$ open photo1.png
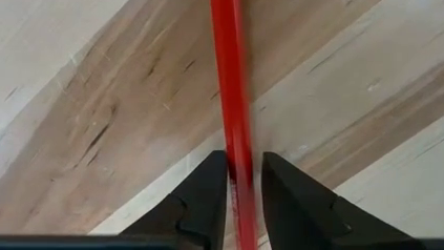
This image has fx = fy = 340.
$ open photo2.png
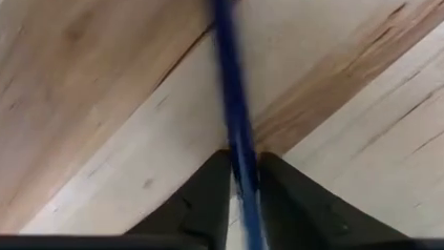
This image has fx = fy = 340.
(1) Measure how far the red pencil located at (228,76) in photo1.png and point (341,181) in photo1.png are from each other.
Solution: 55 mm
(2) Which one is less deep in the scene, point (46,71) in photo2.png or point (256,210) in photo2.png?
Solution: Point (46,71) in photo2.png
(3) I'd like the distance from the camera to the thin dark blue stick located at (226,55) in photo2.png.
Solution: 90 mm
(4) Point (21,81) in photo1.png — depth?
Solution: 92 mm
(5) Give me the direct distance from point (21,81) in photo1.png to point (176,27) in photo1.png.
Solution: 46 mm
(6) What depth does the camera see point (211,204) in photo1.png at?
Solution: 71 mm
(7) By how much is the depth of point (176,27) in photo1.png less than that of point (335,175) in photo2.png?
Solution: 24 mm
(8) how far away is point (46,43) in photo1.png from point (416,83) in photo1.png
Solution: 103 mm
